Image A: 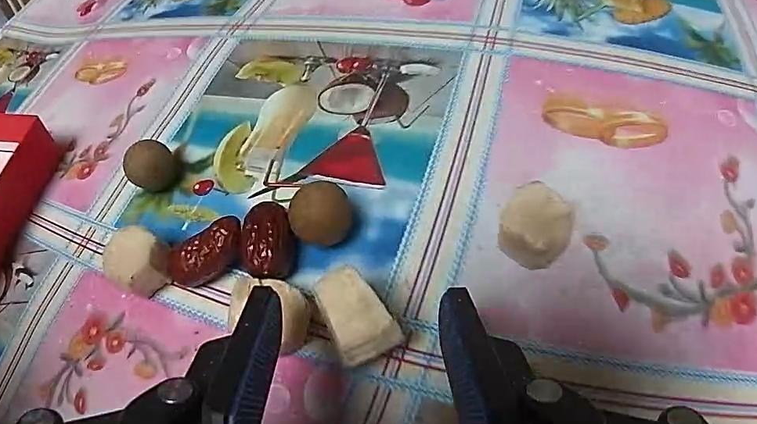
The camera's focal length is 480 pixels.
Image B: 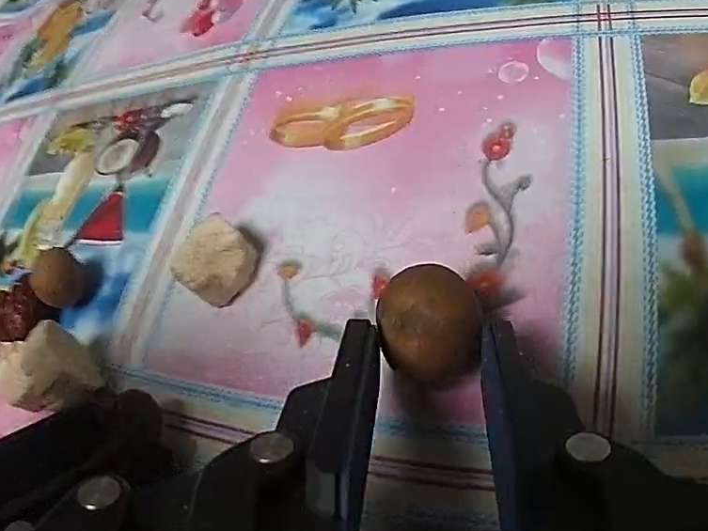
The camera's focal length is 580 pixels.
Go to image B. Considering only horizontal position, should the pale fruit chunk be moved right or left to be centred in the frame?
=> right
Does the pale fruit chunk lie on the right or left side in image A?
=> right
